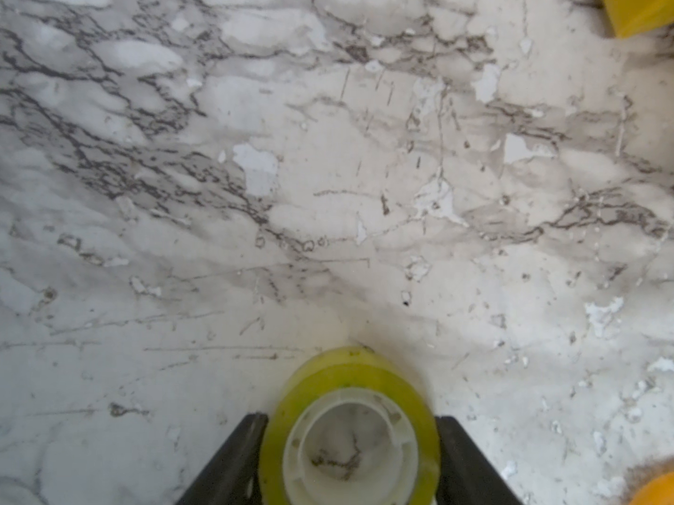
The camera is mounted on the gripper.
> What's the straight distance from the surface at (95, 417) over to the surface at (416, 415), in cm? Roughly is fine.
about 10 centimeters
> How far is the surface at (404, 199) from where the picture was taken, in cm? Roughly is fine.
about 10 centimeters
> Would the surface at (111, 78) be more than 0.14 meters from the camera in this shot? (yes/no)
no
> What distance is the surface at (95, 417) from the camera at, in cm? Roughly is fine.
about 10 centimeters
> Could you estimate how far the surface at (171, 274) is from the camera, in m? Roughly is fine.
about 0.10 meters
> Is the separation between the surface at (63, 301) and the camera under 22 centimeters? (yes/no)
yes
